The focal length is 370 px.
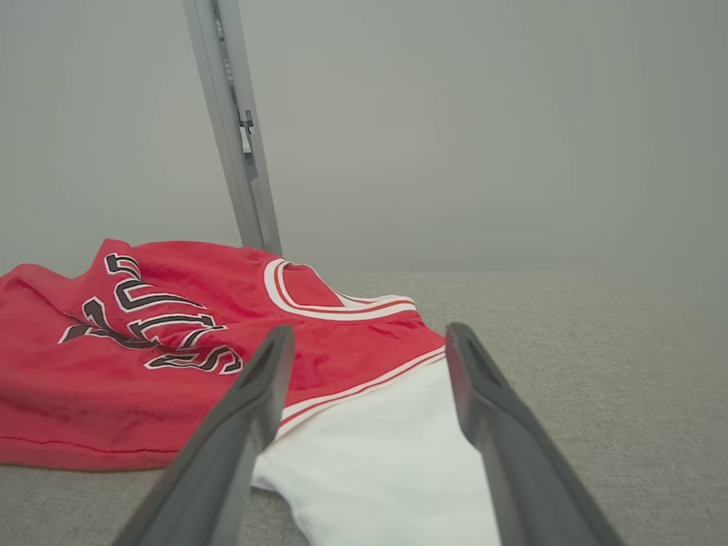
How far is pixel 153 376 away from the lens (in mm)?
227

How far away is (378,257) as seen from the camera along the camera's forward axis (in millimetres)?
684

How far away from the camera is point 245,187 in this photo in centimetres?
63.9

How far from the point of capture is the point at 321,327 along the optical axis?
11.04 inches

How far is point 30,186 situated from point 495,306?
818 millimetres

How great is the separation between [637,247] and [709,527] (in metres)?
0.57

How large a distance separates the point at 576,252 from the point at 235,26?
640 millimetres

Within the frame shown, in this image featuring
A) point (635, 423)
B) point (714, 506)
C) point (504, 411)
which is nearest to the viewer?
point (504, 411)

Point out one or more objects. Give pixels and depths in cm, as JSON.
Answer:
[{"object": "jersey", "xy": [30, 379], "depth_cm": 22.0}, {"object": "sleeve", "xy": [379, 456], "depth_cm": 18.4}]

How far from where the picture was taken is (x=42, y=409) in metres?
0.21

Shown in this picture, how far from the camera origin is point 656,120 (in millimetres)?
523

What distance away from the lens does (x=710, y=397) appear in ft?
0.75

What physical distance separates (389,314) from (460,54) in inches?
16.39

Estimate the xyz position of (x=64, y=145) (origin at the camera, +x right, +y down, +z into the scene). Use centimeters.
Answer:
(-50.9, -21.6, 62.0)

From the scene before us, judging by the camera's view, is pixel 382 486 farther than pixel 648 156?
No

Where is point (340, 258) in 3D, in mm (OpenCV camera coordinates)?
(-42, -25, 694)

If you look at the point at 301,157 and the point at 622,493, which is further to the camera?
the point at 301,157

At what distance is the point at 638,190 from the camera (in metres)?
0.57
